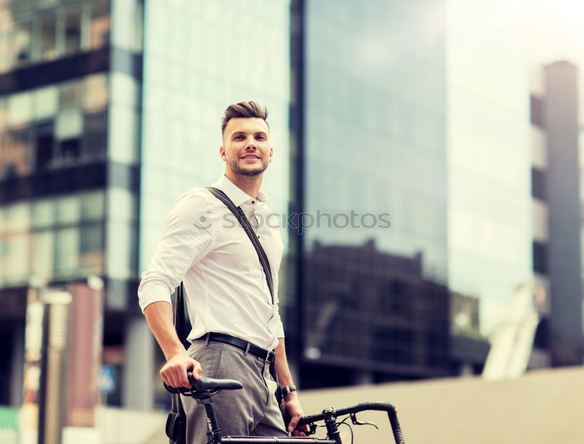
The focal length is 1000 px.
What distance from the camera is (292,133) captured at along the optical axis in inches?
1610

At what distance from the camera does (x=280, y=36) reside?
40469 mm

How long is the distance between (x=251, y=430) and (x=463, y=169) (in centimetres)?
5008

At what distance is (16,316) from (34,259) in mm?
2088

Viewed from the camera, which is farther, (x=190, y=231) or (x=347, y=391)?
(x=347, y=391)

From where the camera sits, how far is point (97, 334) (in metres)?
24.5

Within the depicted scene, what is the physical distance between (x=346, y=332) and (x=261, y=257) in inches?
1537

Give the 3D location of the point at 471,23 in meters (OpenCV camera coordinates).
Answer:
(9.55, -10.57, 53.38)

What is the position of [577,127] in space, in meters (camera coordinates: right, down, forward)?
(17.84, -5.90, 62.78)

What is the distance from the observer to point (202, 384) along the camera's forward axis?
3236mm

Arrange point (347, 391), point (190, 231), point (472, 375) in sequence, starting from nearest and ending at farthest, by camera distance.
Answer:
point (190, 231) < point (347, 391) < point (472, 375)

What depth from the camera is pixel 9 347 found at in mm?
38625

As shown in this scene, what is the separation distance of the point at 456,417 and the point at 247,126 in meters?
4.54

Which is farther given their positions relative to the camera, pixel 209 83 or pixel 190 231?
pixel 209 83

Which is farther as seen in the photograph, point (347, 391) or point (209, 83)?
point (209, 83)

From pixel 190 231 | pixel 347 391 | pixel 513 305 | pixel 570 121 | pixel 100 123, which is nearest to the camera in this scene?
pixel 190 231

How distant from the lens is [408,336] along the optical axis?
46500 millimetres

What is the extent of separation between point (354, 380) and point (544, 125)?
25.5m

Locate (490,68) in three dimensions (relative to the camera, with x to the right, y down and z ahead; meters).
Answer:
(10.92, -8.45, 55.12)

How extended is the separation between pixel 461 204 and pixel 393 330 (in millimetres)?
9935

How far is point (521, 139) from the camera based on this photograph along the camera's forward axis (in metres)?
58.0

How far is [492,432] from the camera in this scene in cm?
733

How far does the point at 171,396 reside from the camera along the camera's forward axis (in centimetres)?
362
